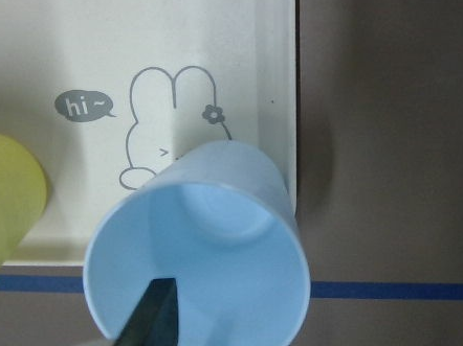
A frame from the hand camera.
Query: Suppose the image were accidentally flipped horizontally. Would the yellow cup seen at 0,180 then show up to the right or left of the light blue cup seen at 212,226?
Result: right
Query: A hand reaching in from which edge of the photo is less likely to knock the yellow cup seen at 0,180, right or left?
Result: right
